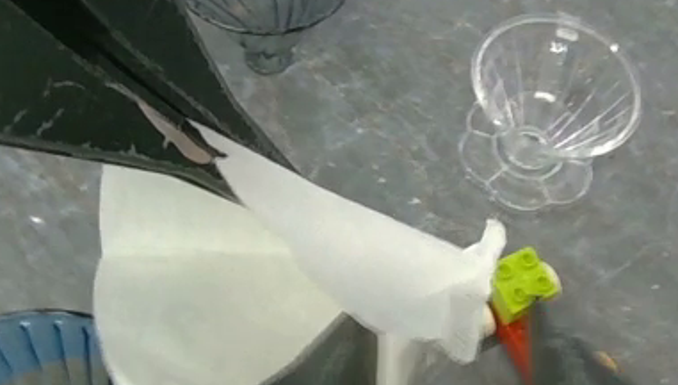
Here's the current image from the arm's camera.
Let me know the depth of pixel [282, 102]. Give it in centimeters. About 53.3 centimeters
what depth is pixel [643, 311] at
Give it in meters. About 0.465 meters
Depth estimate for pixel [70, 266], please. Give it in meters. About 0.469 meters
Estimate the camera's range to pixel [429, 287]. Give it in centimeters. About 15.4 centimeters
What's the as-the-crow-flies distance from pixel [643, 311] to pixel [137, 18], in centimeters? About 41.4 centimeters
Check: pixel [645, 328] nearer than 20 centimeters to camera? No
